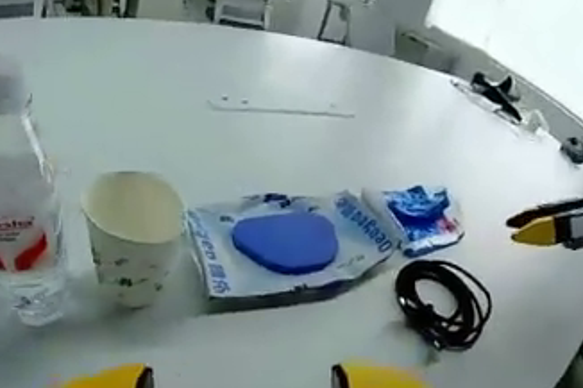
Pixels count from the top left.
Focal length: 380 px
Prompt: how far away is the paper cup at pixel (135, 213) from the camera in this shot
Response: 26.2 cm.

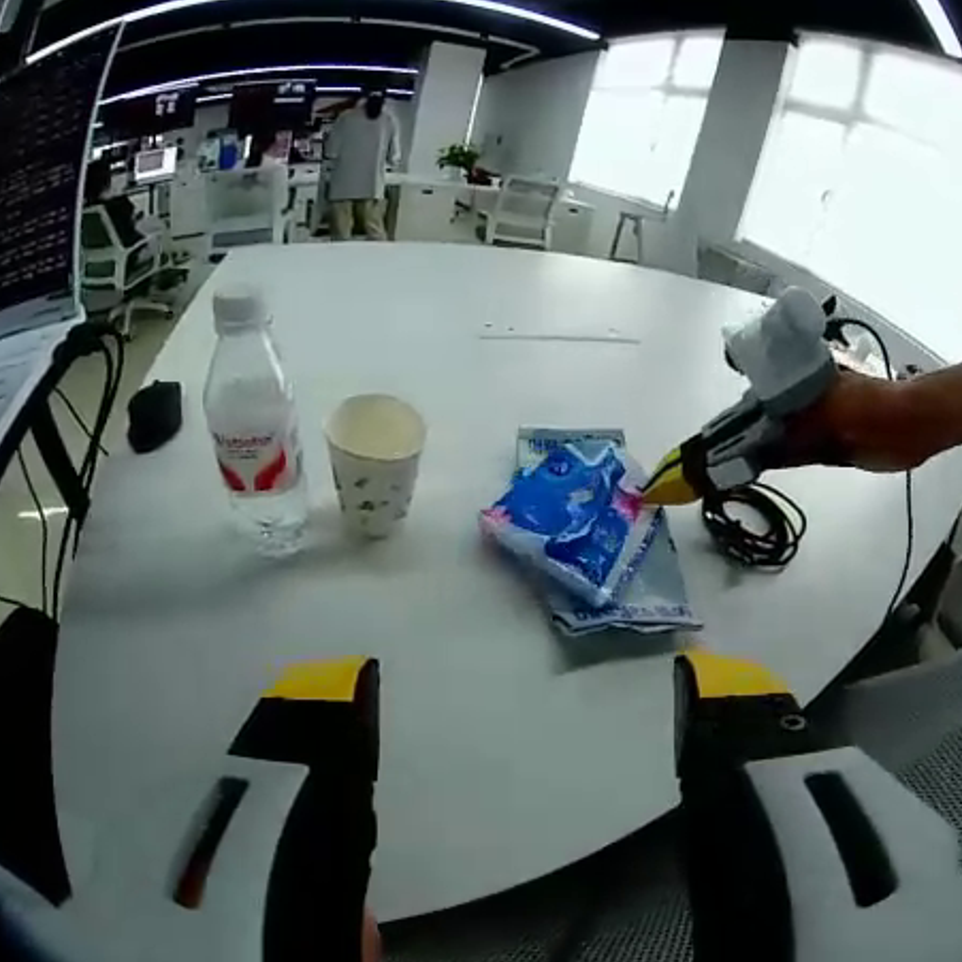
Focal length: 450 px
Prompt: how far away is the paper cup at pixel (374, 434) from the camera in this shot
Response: 30.1 cm.

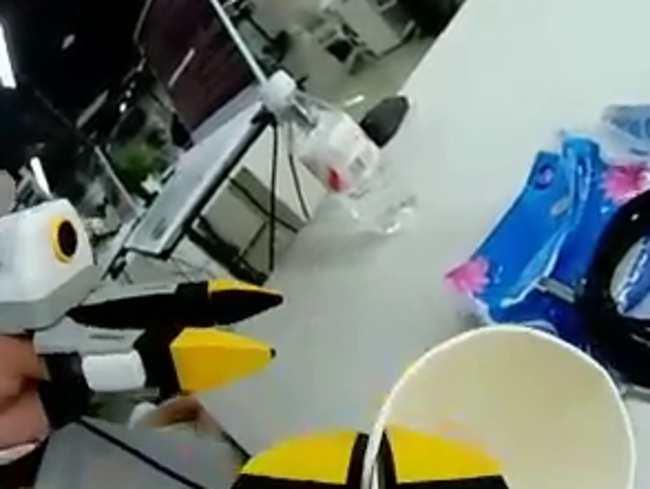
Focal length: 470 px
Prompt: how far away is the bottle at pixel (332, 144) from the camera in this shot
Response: 38.9 cm.

